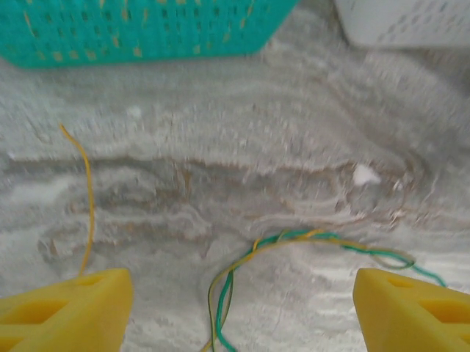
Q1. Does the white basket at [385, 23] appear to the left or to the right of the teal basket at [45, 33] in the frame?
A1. Right.

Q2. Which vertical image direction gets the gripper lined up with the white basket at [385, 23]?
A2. Up.

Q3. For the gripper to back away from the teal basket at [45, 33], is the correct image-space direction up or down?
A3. Down.

